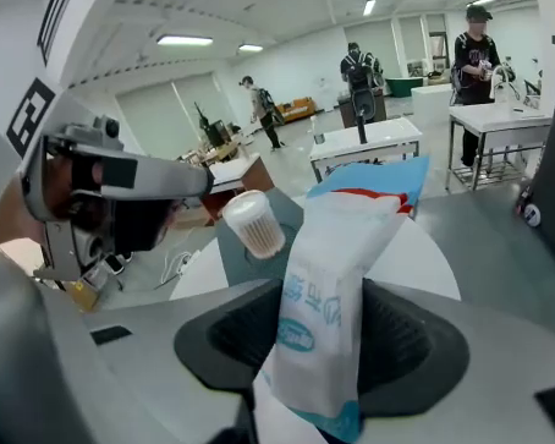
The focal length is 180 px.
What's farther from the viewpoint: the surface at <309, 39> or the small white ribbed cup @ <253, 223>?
The surface at <309, 39>.
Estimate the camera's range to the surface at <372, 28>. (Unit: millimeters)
3172 mm.
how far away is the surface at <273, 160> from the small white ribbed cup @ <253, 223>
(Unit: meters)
3.617 m.
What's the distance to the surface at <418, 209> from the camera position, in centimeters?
101.7 cm.
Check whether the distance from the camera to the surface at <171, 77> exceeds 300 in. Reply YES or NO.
NO.
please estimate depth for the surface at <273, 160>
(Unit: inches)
142.8 in.
